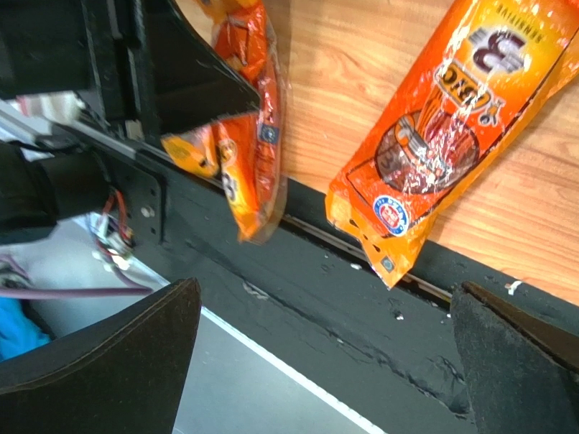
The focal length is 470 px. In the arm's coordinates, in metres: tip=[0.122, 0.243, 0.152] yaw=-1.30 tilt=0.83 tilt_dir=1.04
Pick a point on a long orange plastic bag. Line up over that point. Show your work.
Long orange plastic bag: at (526, 29)
Spot straight below the gripper: (480, 203)
Error right in the picture ≈ 0.022 m
Error up in the picture ≈ 0.085 m
Picture right, in the arm's axes = (cos(yaw), sin(yaw)) = (cos(-1.30), sin(-1.30)) = (0.267, -0.964)
Picture up, in the arm's axes = (-sin(yaw), cos(yaw)) = (0.964, 0.267)
Move = error right × picture right + error up × picture up = 0.022 × (0.267, -0.964) + 0.085 × (0.964, 0.267) = (0.088, 0.001) m
Goal = tip + move = (0.122, 0.243) + (0.088, 0.001) = (0.210, 0.244) m
Length of the move = √(0.088² + 0.001²) = 0.088 m
Lined up to begin with (within 0.02 m)? 0.088 ≥ 0.02, so no
